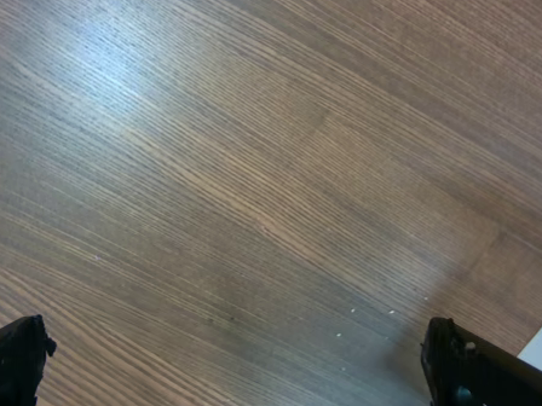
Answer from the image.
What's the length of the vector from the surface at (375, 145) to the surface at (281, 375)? 18.9 centimeters
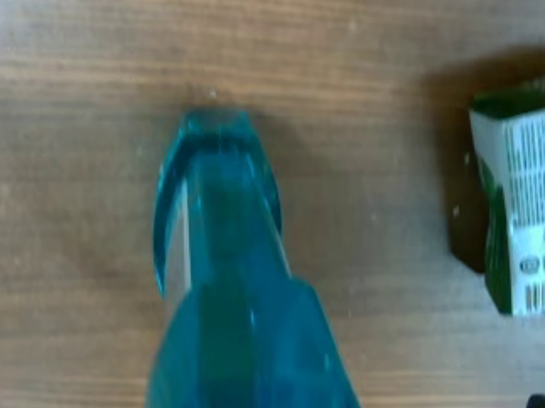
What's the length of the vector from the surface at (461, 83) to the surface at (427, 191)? 4.1 centimeters
